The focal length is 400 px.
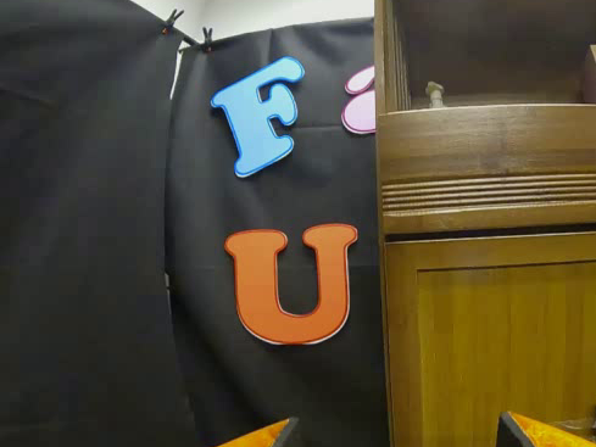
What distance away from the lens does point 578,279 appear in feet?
0.952

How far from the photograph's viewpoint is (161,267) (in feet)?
2.756

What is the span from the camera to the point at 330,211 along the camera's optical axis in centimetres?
84.9

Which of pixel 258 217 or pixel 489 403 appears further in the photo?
pixel 258 217

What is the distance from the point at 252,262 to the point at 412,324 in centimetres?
56.9

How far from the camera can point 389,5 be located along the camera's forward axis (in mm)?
515

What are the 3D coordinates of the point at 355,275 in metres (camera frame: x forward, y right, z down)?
(0.808, 0.119, 0.125)

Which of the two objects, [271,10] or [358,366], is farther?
[271,10]

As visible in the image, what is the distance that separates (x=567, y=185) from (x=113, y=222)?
79.7 cm

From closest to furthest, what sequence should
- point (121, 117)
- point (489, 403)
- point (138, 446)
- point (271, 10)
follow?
1. point (489, 403)
2. point (138, 446)
3. point (121, 117)
4. point (271, 10)

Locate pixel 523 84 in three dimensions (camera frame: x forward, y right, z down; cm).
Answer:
(67.0, 44.7, -34.6)

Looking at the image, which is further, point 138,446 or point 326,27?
point 326,27

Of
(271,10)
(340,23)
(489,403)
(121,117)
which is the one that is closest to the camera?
(489,403)

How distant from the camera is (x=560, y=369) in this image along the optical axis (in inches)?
11.30

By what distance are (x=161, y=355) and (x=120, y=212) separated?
1.146 ft

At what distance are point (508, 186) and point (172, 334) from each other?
0.758 m

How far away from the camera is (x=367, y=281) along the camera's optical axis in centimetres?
79.8

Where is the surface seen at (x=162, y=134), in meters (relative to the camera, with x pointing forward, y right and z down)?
(0.903, -0.343, -0.245)

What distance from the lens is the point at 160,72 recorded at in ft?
2.997

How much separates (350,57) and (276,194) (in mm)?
446

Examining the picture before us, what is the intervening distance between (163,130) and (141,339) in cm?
54.1

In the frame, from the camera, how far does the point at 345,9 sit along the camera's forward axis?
44.09 inches

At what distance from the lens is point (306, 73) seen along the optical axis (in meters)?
0.939
